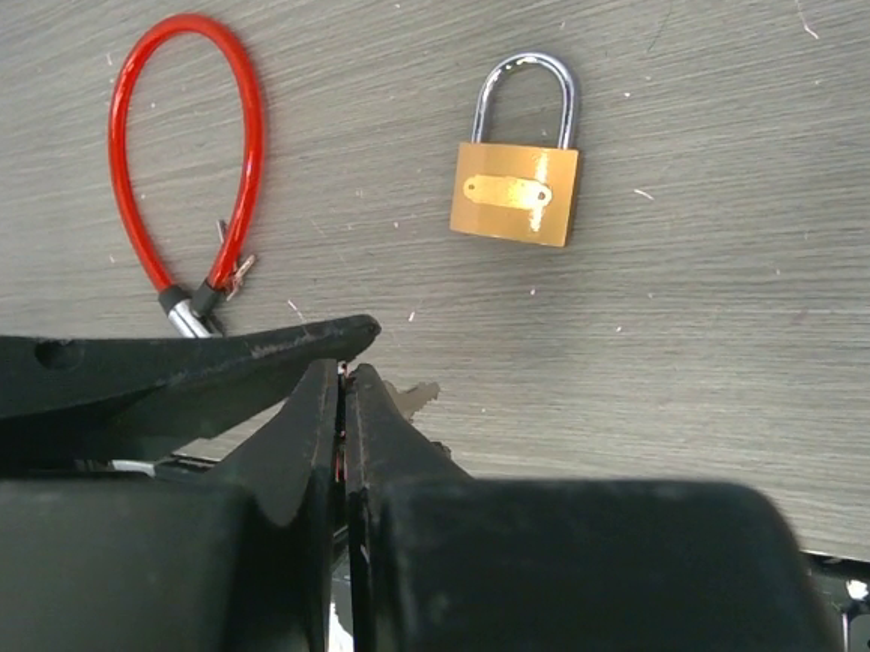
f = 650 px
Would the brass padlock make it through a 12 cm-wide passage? yes
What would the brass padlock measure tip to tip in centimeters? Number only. 10.0
